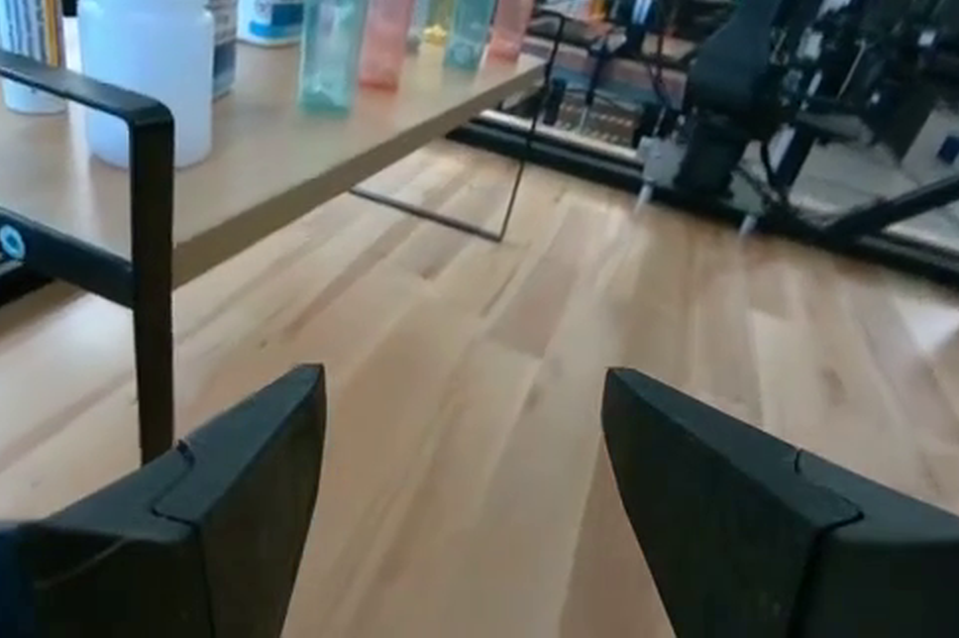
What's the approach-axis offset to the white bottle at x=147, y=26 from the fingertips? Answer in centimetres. 7.1 cm
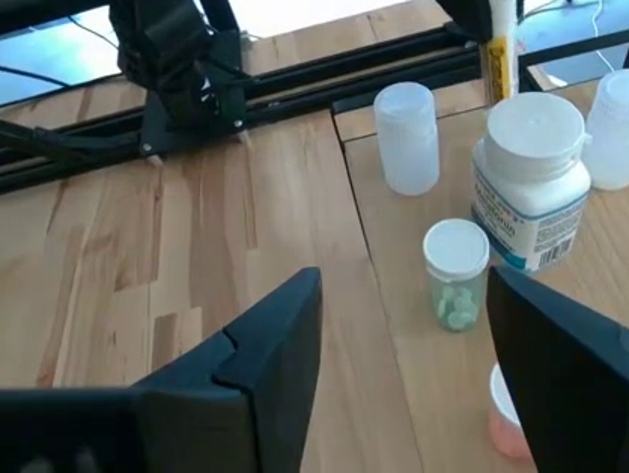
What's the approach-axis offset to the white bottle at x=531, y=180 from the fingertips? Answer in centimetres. 9.7 cm
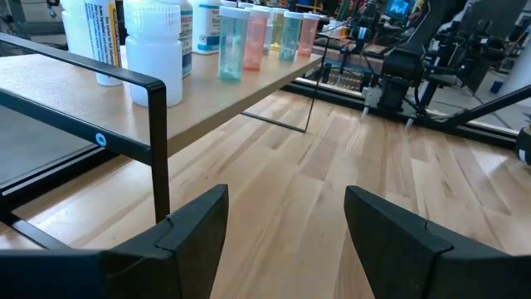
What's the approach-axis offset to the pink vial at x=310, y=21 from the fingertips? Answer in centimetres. 35.4 cm
